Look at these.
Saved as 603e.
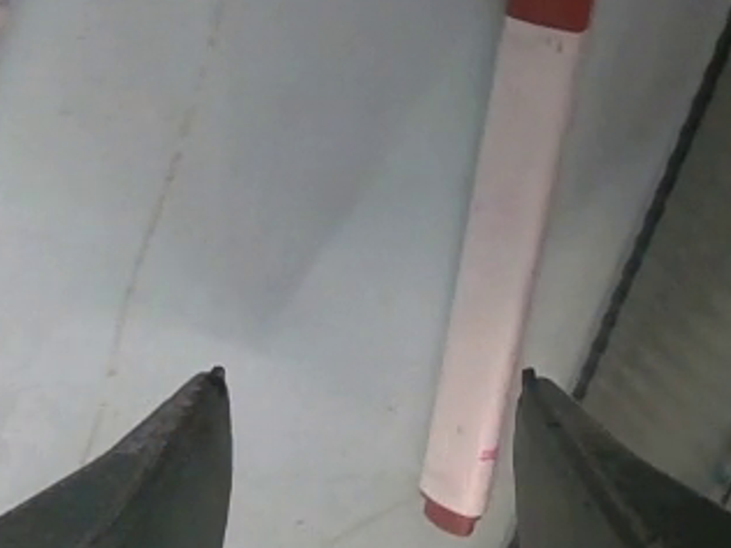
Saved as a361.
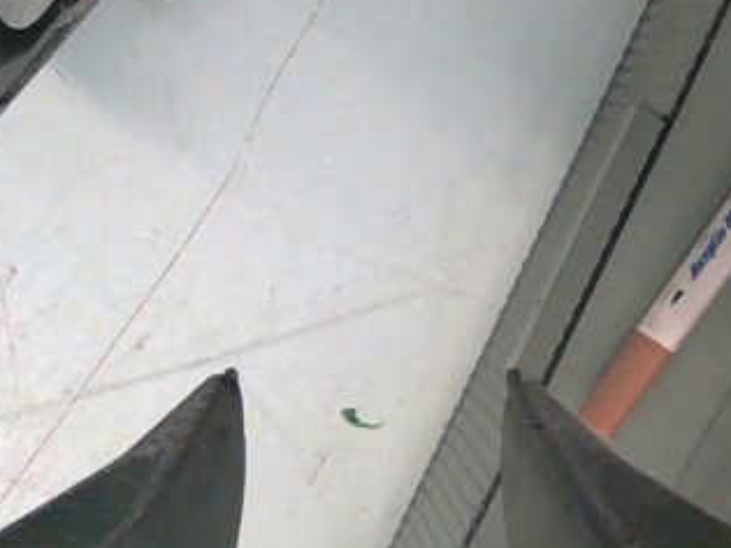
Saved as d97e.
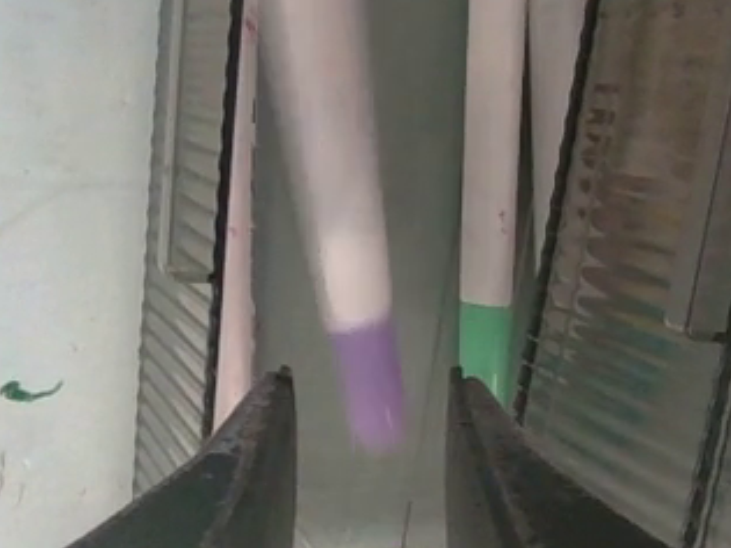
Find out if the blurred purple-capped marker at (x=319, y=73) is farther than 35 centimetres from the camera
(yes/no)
no

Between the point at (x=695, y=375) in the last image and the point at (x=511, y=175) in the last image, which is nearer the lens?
the point at (x=695, y=375) in the last image

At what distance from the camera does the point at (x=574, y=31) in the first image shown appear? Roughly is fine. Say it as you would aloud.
fourteen centimetres

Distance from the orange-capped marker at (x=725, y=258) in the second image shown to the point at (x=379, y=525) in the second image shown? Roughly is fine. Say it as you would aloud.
twelve centimetres

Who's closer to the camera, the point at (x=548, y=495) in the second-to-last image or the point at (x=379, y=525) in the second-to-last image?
the point at (x=548, y=495) in the second-to-last image

